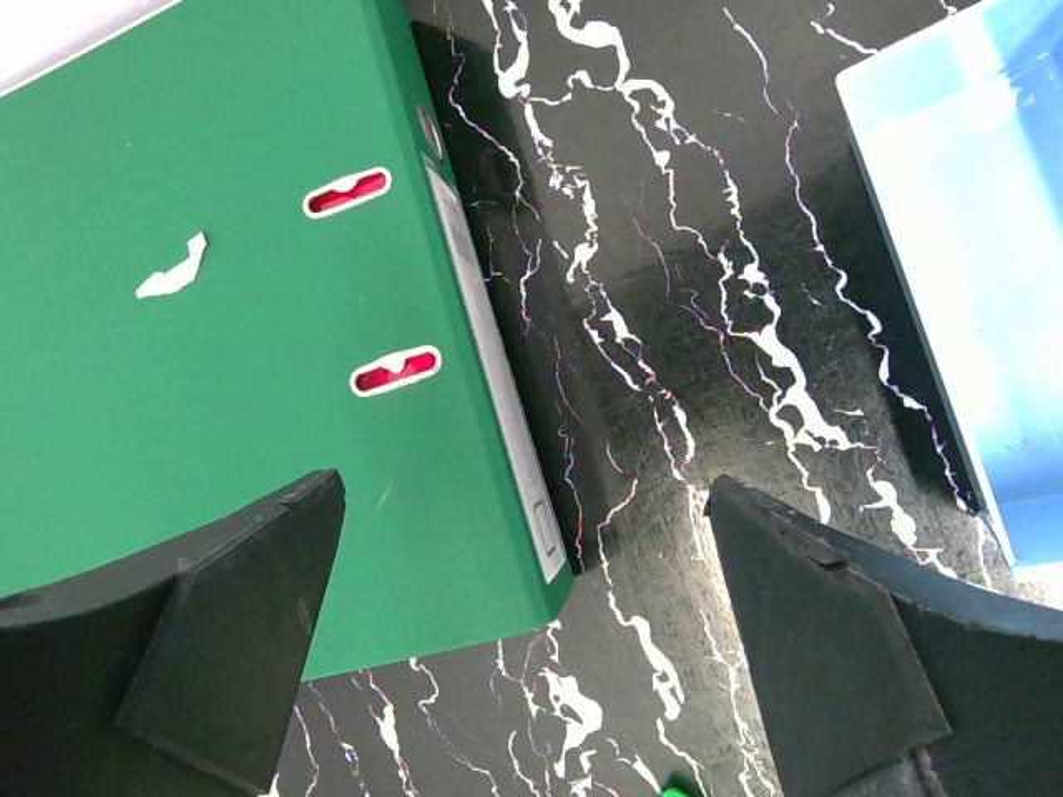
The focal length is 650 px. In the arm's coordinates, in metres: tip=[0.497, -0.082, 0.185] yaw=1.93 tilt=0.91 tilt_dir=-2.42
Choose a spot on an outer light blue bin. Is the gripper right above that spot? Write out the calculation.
Outer light blue bin: pixel (954, 108)
Going straight down, the gripper lands at: (677, 435)
Gap right in the picture: about 0.108 m
Gap up in the picture: about 0.133 m
Picture right, in the arm's axes = (cos(yaw), sin(yaw)) = (cos(1.93), sin(1.93)) = (-0.352, 0.936)
Picture up, in the arm's axes = (-sin(yaw), cos(yaw)) = (-0.936, -0.352)
Move = gap right * picture right + gap up * picture up = 0.108 * (-0.352, 0.936) + 0.133 * (-0.936, -0.352) = (-0.163, 0.054) m
Goal = tip + move = (0.497, -0.082) + (-0.163, 0.054) = (0.334, -0.028) m
Length of the move = sqrt((-0.163)^2 + 0.054^2) = 0.172 m
Lined up (within 0.02 m)? 0.172 >= 0.02, so no
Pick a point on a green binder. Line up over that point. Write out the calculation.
Green binder: pixel (244, 306)
Going straight down, the gripper lands at: (677, 435)
Gap right in the picture: about -0.171 m
Gap up in the picture: about 0.056 m
Picture right, in the arm's axes = (cos(yaw), sin(yaw)) = (cos(1.93), sin(1.93)) = (-0.352, 0.936)
Picture up, in the arm's axes = (-sin(yaw), cos(yaw)) = (-0.936, -0.352)
Move = gap right * picture right + gap up * picture up = -0.171 * (-0.352, 0.936) + 0.056 * (-0.936, -0.352) = (0.008, -0.180) m
Goal = tip + move = (0.497, -0.082) + (0.008, -0.180) = (0.505, -0.262) m
Length of the move = sqrt(0.008^2 + (-0.180)^2) = 0.180 m
Lined up before the move (within 0.02 m)? 0.180 >= 0.02, so no
